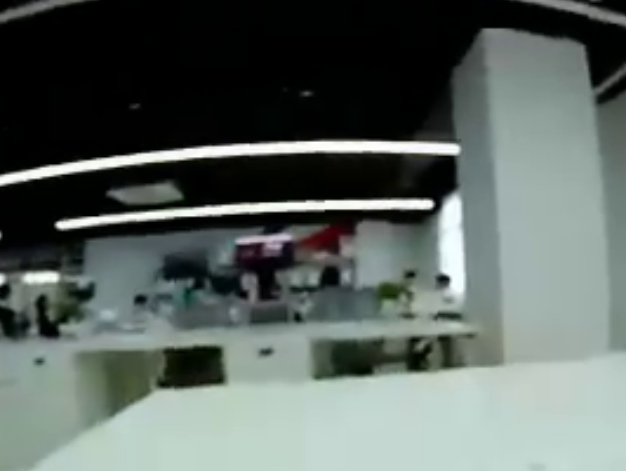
How far back is the spot at pixel [38, 448] relative to the spot at pixel [617, 366], as seen by the camera in feet? Just the number.
4.3
Camera-to-spot at pixel [584, 85] range in feet? Just the number.
8.8
Nearer to camera: the spot at pixel [290, 168], or the spot at pixel [271, 366]?
spot at pixel [271, 366]
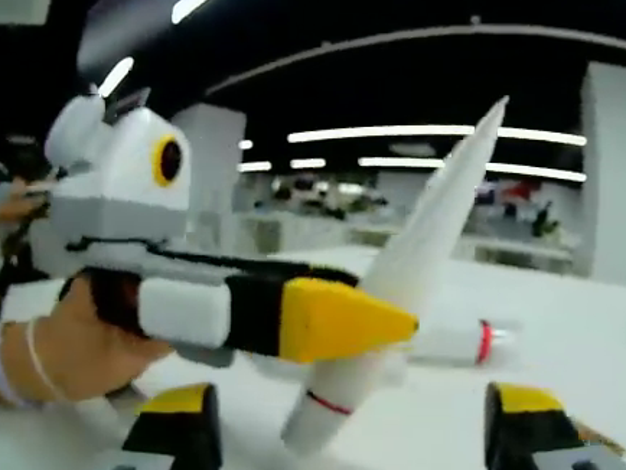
How far back is the spot at pixel [590, 75] relative to the spot at pixel [390, 319], as seen by the camera in feet? Just the number.
5.0
Camera-to-spot at pixel [580, 352] range in feet? Just the number.
0.8
Nearer to camera: the spot at pixel [201, 437], or the spot at pixel [235, 126]?
spot at pixel [201, 437]
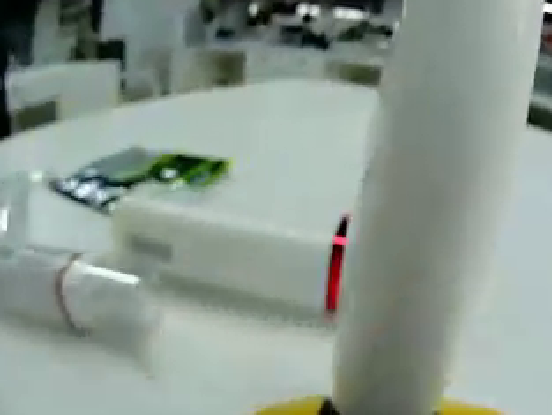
How far back is the spot at pixel [339, 216] relative to the spot at pixel [390, 408], as seen by the camera in feet? Just the number.
0.6
Camera-to-spot at pixel [270, 359] range in feet? Just the number.
0.5
Nearer to camera: the spot at pixel [325, 7], or the spot at pixel [187, 69]?
spot at pixel [187, 69]
